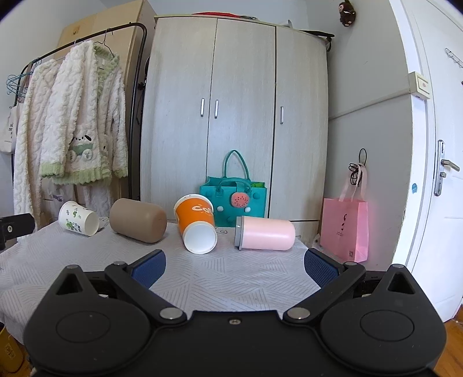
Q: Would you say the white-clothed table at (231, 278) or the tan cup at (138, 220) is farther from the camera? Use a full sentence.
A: In terms of distance to the camera, between the white-clothed table and the tan cup at (138, 220) the larger belongs to the tan cup.
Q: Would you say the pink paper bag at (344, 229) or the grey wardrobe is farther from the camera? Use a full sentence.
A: In terms of distance to the camera, between the pink paper bag at (344, 229) and the grey wardrobe the larger belongs to the grey wardrobe.
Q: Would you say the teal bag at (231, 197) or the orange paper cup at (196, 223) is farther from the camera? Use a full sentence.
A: In terms of distance to the camera, between the teal bag at (231, 197) and the orange paper cup at (196, 223) the larger belongs to the teal bag.
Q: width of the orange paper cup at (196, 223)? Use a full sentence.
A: A grasp on the orange paper cup at (196, 223) requires a jaw opening of about 0.068 m.
